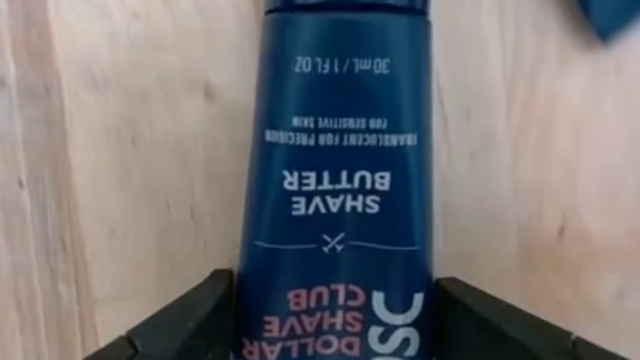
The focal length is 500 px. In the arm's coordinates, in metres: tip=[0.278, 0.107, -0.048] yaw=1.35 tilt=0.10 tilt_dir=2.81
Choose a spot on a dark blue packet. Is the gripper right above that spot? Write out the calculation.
Dark blue packet: at (334, 263)
Going straight down, the gripper lands at: (328, 292)
Offset right in the picture ≈ -0.001 m
Offset up in the picture ≈ 0.013 m
Picture right, in the arm's axes = (cos(yaw), sin(yaw)) = (cos(1.35), sin(1.35)) = (0.219, 0.976)
Picture up, in the arm's axes = (-sin(yaw), cos(yaw)) = (-0.976, 0.219)
Move = offset right × picture right + offset up × picture up = -0.001 × (0.219, 0.976) + 0.013 × (-0.976, 0.219) = (-0.013, 0.002) m
Goal = tip + move = (0.278, 0.107) + (-0.013, 0.002) = (0.265, 0.109) m
Length of the move = √((-0.013)² + 0.002²) = 0.013 m
Lined up (within 0.02 m)? 0.013 < 0.02, so yes
